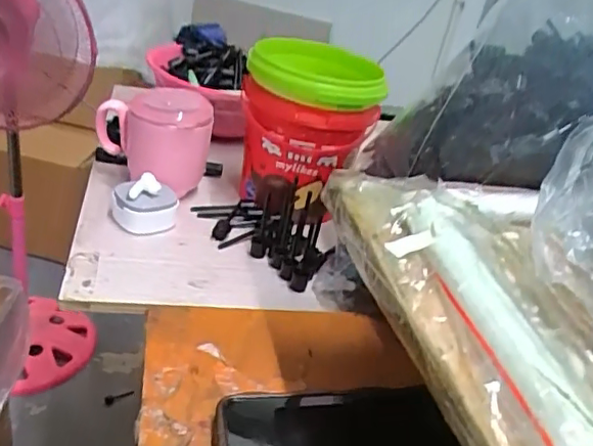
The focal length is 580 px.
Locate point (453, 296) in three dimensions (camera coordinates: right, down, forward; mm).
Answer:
(72, 33, 266)

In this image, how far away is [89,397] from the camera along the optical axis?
123.7 cm

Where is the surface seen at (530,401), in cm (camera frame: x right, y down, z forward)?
(8.3, 6.4, 20.8)

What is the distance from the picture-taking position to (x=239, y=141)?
0.738m

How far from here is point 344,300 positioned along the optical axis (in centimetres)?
48.8

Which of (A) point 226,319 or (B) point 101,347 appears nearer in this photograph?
(A) point 226,319

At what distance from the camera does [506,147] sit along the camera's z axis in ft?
1.357

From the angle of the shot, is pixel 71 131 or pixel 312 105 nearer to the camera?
pixel 312 105

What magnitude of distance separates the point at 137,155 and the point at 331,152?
192 mm

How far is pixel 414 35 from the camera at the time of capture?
1.561 m

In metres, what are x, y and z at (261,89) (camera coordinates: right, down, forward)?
(-0.032, -0.121, 0.528)

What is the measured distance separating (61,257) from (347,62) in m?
1.258

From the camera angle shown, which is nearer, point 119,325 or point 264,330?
point 264,330

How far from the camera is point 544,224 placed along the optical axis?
0.272 metres

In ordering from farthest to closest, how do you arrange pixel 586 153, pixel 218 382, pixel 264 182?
pixel 264 182 → pixel 218 382 → pixel 586 153

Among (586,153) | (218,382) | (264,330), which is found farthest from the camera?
(264,330)

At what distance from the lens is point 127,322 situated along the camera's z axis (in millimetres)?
1391

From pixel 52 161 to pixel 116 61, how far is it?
34.0 centimetres

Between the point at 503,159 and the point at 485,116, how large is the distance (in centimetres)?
3.4

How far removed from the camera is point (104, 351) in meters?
1.374

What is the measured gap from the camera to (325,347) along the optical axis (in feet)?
1.401

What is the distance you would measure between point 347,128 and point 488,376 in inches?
13.60

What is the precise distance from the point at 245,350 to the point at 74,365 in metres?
1.026
